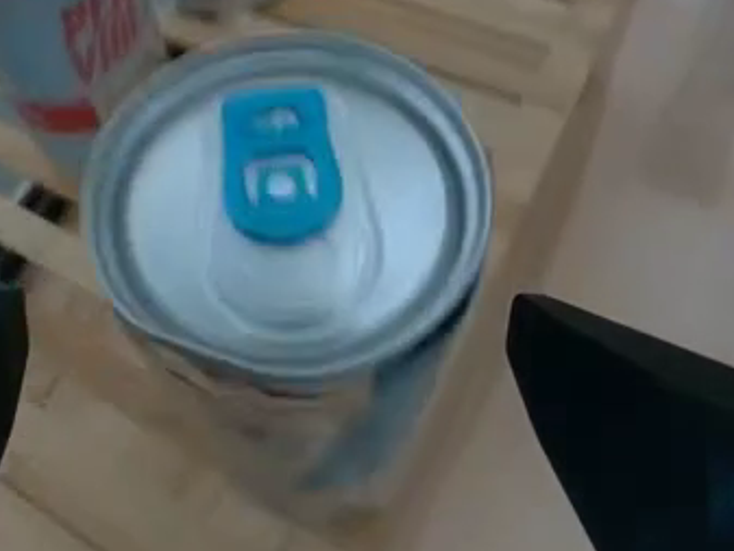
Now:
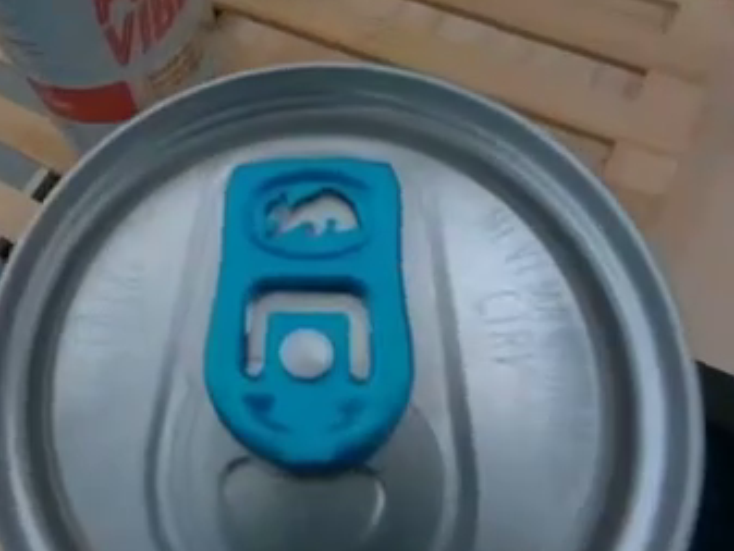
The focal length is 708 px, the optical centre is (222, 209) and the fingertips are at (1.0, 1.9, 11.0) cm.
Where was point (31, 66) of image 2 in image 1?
[11, 83]
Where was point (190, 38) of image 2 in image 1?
[141, 63]
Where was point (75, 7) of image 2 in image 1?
[47, 37]
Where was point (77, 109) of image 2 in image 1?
[48, 121]
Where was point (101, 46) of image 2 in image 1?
[68, 68]
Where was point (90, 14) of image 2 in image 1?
[59, 42]
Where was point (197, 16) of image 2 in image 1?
[147, 46]
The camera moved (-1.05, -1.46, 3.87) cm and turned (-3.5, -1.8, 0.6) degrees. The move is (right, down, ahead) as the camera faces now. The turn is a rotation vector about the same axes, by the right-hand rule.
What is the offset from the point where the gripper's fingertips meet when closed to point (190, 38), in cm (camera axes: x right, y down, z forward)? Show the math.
In image 1: (141, 63)
Lens distortion: small
Corrected for the turn = (141, 63) rotated by (3.5, 1.8, -0.6) degrees = (161, 19)
Parallax in x = 161 - 190 = -29 px
Pixels from centre = 161 - 222 = -61 px
Depth = (focal length * move right - pixels from centre * move ahead) / parallax = (708 * (-1.05) - (-61) * 3.87) / (-29) = (-743.4 - (-236.07)) / (-29) = -507.33 / (-29) = 17.5 cm
Right of the camera = (x - centre x) * depth / focal length = (190 - 222) * 17.5 / 708 = -0.8 cm
Down from the camera = (y - centre y) * depth / focal length = (38 - 209) * 17.5 / 708 = -4.2 cm
Offset = (right, down, depth) - fingertips = (-0.8, -4.2, 17.5) - (1.0, 1.9, 11.0) = (-1.8, -6.1, 6.5) cm
Is that point where the fingertips would close? no
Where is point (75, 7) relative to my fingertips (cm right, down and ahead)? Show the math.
In image 1: (47, 37)
Lens distortion: small
Corrected for the turn = (47, 37) rotated by (3.5, 1.8, -0.6) degrees = (66, -6)
Parallax in y = -6 - 7 = -13 px
Pixels from centre = -6 - 209 = -215 px
Depth = (focal length * move down - pixels from centre * move ahead) / parallax = (708 * (-1.46) - (-215) * 3.87) / (-13) = (-1033.68 - (-832.05)) / (-13) = -201.63 / (-13) = 15.5 cm
Right of the camera = (x - centre x) * depth / focal length = (75 - 222) * 15.5 / 708 = -3.2 cm
Down from the camera = (y - centre y) * depth / focal length = (7 - 209) * 15.5 / 708 = -4.4 cm
Offset = (right, down, depth) - fingertips = (-3.2, -4.4, 15.5) - (1.0, 1.9, 11.0) = (-4.2, -6.3, 4.5) cm
Is that point where the fingertips would close? no
